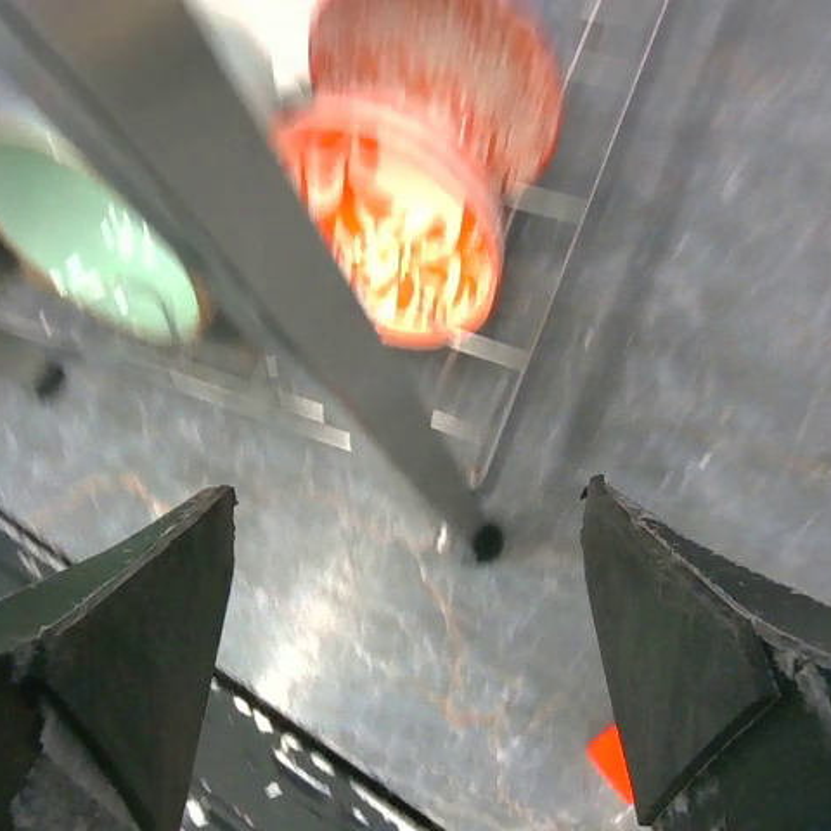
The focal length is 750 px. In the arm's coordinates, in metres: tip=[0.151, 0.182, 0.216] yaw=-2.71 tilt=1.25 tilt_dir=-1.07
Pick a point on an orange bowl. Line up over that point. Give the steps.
Orange bowl: pixel (395, 194)
Going straight down, the gripper lands at: (507, 609)
Gap right in the image ≈ -0.037 m
Gap up in the image ≈ 0.178 m
Image right, in the arm's axes = (cos(yaw), sin(yaw)) = (cos(-2.71), sin(-2.71)) = (-0.908, -0.418)
Image up, in the arm's axes = (-sin(yaw), cos(yaw)) = (0.418, -0.908)
Move = gap right · image right + gap up · image up = -0.037 · (-0.908, -0.418) + 0.178 · (0.418, -0.908) = (0.108, -0.146) m
Goal = tip + move = (0.151, 0.182) + (0.108, -0.146) = (0.259, 0.036) m
Distance to move = √(0.108² + (-0.146)²) = 0.182 m
Lined up to begin with (within 0.02 m)? 0.182 ≥ 0.02, so no
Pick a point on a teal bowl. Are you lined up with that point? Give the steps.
Teal bowl: pixel (96, 255)
Going straight down, the gripper lands at: (507, 609)
Gap right in the image ≈ -0.182 m
Gap up in the image ≈ 0.161 m
Image right, in the arm's axes = (cos(yaw), sin(yaw)) = (cos(-2.71), sin(-2.71)) = (-0.908, -0.418)
Image up, in the arm's axes = (-sin(yaw), cos(yaw)) = (0.418, -0.908)
Move = gap right · image right + gap up · image up = -0.182 · (-0.908, -0.418) + 0.161 · (0.418, -0.908) = (0.233, -0.070) m
Goal = tip + move = (0.151, 0.182) + (0.233, -0.070) = (0.384, 0.112) m
Distance to move = √(0.233² + (-0.070)²) = 0.243 m
Lined up (within 0.02 m)? 0.243 ≥ 0.02, so no
